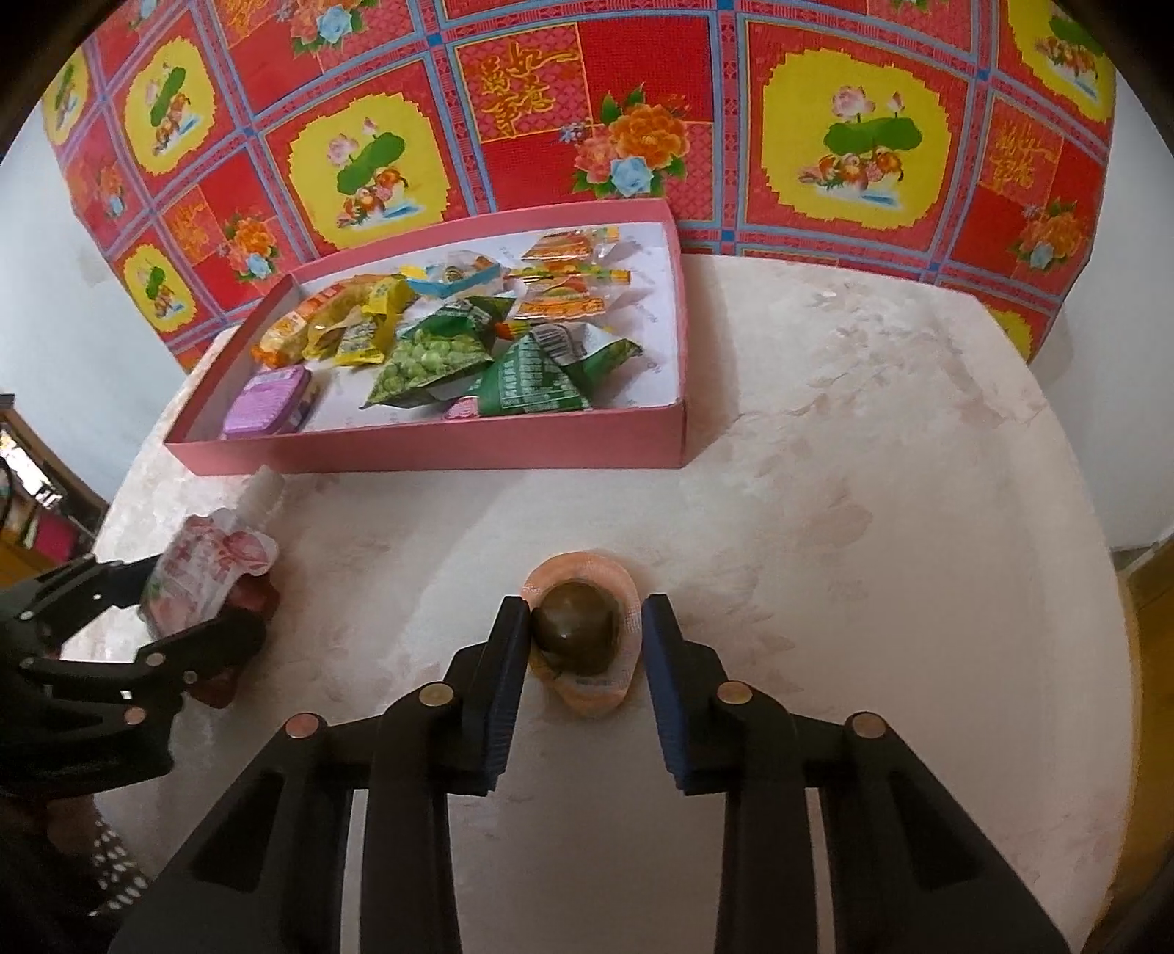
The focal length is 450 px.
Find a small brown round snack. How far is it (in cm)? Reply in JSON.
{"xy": [577, 630], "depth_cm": 11.2}
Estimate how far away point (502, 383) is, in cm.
14.3
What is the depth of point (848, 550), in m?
0.129
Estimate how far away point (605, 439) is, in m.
0.142
